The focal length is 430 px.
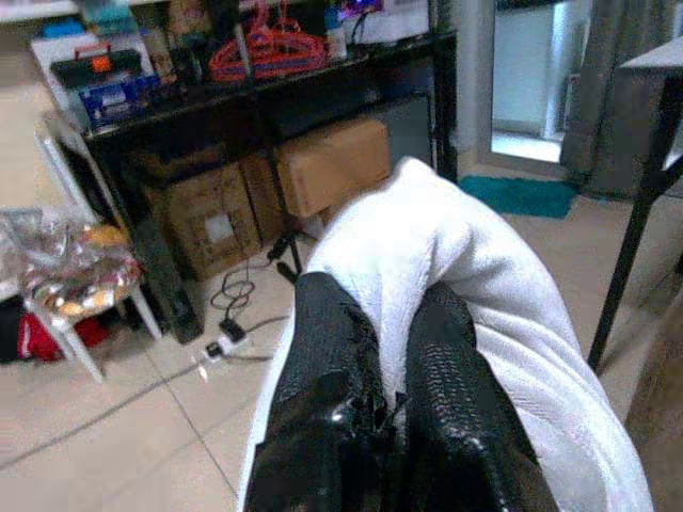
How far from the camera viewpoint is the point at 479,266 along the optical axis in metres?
0.100

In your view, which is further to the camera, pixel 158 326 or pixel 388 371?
pixel 158 326

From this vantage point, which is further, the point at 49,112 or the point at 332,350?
the point at 49,112

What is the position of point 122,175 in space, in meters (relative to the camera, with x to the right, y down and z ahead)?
(-0.564, -0.194, 1.099)

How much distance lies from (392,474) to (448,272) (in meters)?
0.044

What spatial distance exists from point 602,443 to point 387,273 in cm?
6.8

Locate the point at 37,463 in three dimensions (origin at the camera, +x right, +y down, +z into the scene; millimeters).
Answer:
(-740, 515, 1045)

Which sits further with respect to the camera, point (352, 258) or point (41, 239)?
point (41, 239)

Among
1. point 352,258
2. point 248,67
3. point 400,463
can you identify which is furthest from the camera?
point 248,67

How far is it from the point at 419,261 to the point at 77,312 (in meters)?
1.260

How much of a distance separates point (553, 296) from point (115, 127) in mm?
1153

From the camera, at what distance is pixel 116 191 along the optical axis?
1106 mm

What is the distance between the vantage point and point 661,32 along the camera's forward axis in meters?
1.232

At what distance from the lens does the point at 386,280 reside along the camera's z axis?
0.260ft

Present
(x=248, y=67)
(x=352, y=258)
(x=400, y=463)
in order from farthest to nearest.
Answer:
(x=248, y=67)
(x=352, y=258)
(x=400, y=463)

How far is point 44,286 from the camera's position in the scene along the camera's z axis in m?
1.115

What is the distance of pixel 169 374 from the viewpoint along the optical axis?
121.1 cm

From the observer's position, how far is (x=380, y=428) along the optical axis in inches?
2.41

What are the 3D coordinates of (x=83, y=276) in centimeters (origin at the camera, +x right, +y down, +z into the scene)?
(-67.5, 6.7, 111.9)

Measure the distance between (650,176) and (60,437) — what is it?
1.431 meters

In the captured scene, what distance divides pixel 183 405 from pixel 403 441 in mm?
1184

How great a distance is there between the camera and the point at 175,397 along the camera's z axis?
113.5 cm

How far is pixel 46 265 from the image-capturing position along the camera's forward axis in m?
1.089
